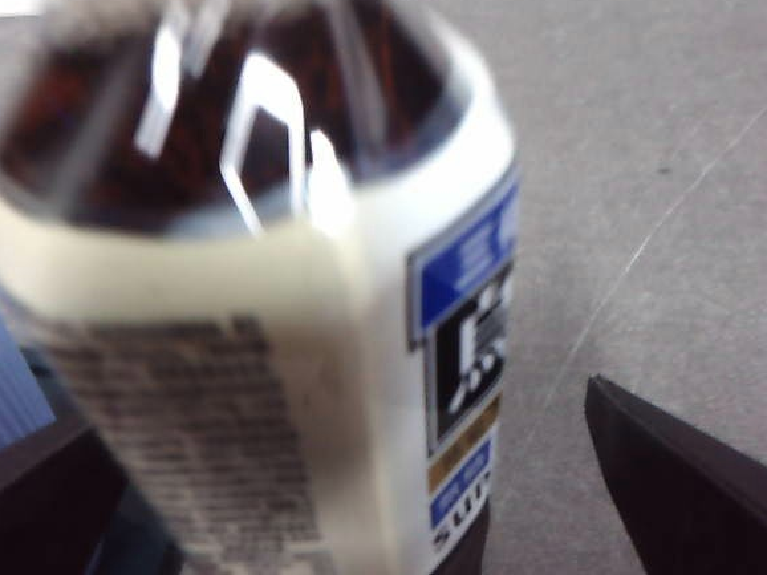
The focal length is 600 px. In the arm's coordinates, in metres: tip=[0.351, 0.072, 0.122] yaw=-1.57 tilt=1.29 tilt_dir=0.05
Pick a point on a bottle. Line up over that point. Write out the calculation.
Bottle: pixel (263, 271)
Where the gripper would land: (369, 398)
Gap right in the image: about -0.002 m
Gap up in the image: about -0.031 m (measured in the arm's xy plane; from this camera angle, the point appears above the landing spot)
Image right, in the arm's axes = (cos(yaw), sin(yaw)) = (cos(-1.57), sin(-1.57)) = (0.001, -1.000)
Image up, in the arm's axes = (-sin(yaw), cos(yaw)) = (1.000, 0.001)
Move = gap right * image right + gap up * image up = -0.002 * (0.001, -1.000) + (-0.031) * (1.000, 0.001) = (-0.031, 0.002) m
Target = tip + move = (0.351, 0.072) + (-0.031, 0.002) = (0.320, 0.074) m
Distance to move = sqrt((-0.031)^2 + 0.002^2) = 0.031 m
Already lined up (within 0.02 m)? 0.031 >= 0.02, so no
